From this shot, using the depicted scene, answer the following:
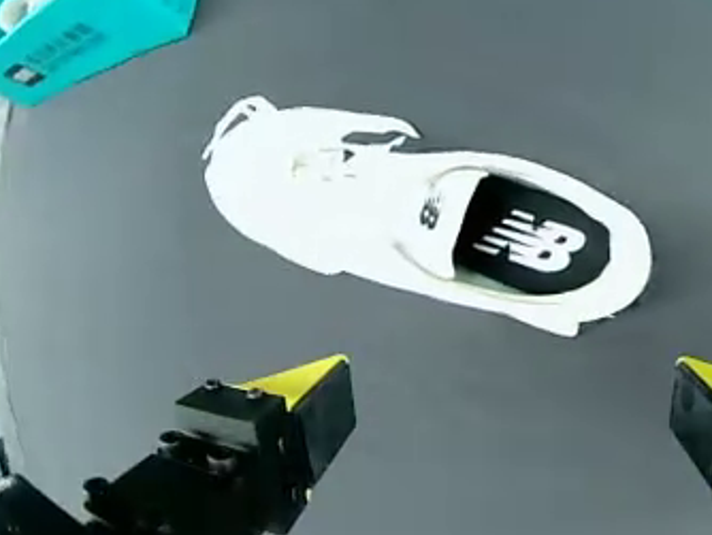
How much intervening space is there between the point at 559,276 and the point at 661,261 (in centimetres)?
8.2

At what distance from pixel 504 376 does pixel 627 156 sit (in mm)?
171

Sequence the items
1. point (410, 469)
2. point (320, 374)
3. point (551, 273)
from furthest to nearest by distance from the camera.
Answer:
point (410, 469)
point (551, 273)
point (320, 374)

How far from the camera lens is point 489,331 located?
284 mm

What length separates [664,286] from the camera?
0.790 feet

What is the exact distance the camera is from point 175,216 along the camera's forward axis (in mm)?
382

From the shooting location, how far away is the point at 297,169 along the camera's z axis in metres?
0.249

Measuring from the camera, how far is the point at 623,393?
252 mm

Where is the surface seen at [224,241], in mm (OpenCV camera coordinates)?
(-110, -17, 360)

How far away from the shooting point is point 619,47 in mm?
246

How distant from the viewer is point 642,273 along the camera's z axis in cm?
19.2

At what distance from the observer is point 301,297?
0.333m

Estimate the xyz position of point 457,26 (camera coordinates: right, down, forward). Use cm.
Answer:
(6.5, -17.6, 28.9)

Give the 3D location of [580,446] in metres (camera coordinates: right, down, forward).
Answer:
(0.142, 0.129, 0.263)

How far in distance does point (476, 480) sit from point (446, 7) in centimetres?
35.0

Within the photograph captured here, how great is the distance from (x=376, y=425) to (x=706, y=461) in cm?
26.0

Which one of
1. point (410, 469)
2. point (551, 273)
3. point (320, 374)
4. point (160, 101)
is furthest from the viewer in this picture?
point (160, 101)

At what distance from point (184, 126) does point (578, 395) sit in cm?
38.9

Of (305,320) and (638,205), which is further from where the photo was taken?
(305,320)

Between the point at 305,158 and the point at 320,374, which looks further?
the point at 305,158

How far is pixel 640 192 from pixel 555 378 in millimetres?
138

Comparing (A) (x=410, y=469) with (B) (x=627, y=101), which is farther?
(A) (x=410, y=469)

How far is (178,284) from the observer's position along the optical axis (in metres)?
0.381
